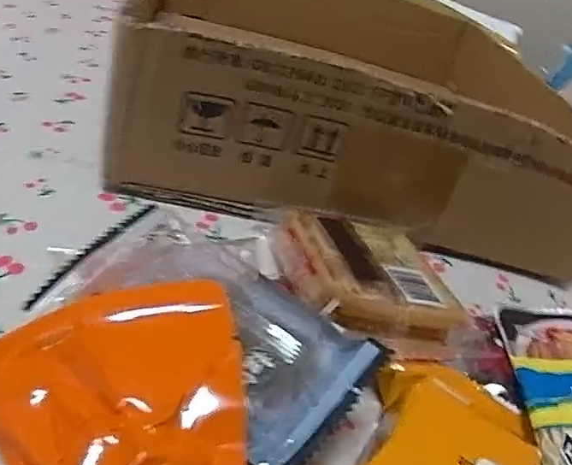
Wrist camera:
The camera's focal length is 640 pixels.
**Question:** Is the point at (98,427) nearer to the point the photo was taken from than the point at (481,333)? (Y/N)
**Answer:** Y

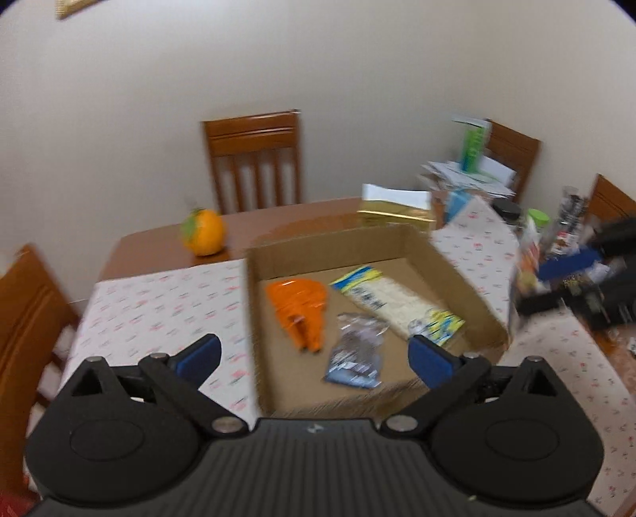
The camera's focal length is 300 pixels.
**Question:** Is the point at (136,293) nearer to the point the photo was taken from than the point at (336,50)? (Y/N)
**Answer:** Y

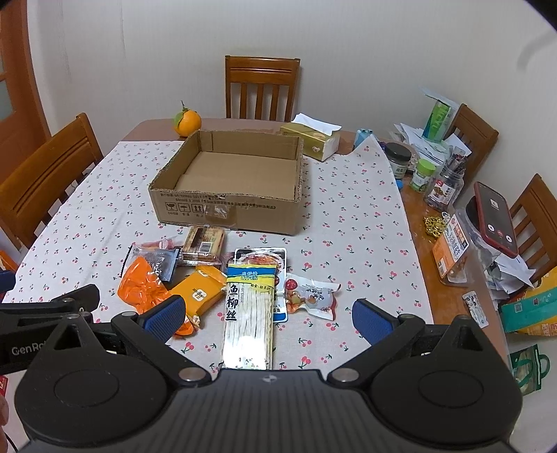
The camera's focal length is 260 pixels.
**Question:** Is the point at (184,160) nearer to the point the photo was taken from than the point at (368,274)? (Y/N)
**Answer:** N

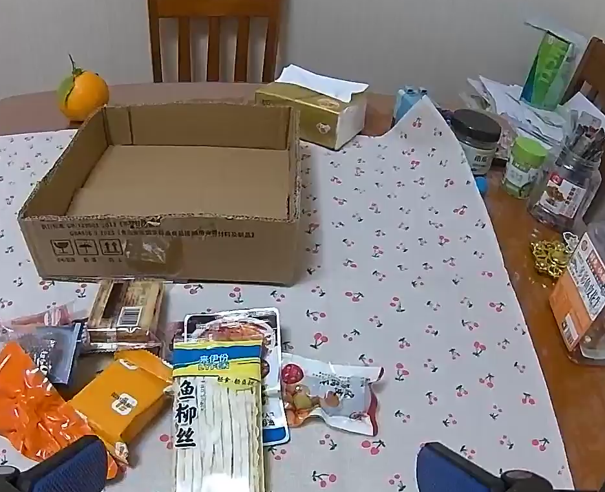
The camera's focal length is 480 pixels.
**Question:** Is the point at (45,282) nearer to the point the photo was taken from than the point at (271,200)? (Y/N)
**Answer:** Y

